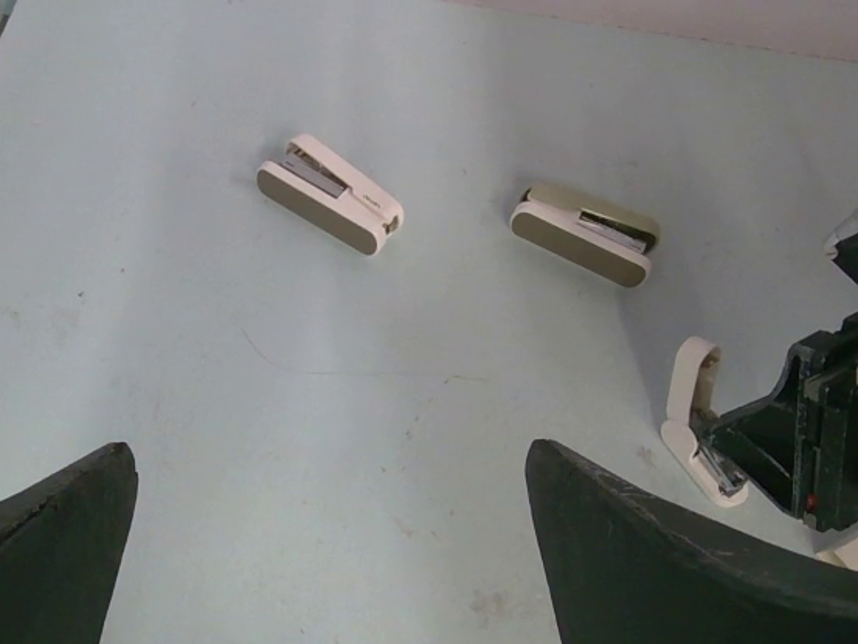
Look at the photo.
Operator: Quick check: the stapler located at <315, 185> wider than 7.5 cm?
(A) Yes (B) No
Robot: B
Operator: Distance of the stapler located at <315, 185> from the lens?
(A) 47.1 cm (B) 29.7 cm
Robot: A
